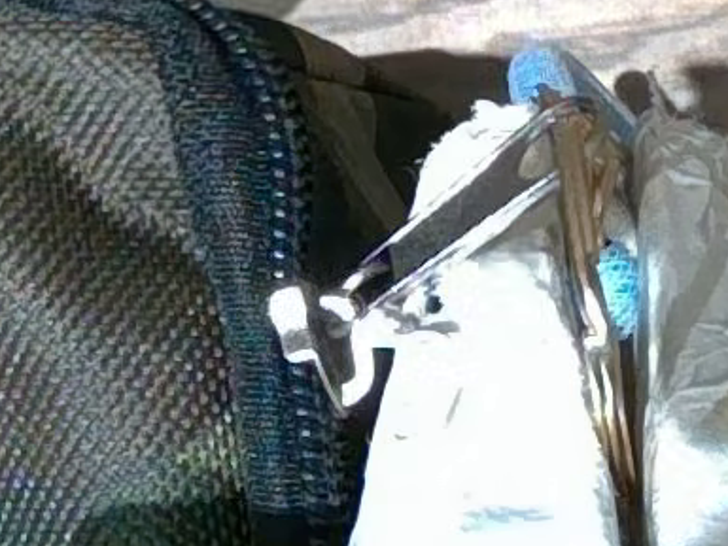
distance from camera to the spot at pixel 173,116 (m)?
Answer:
0.106 meters
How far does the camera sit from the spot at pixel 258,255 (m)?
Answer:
0.106 meters
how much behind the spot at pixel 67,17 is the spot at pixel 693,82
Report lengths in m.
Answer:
0.164 meters
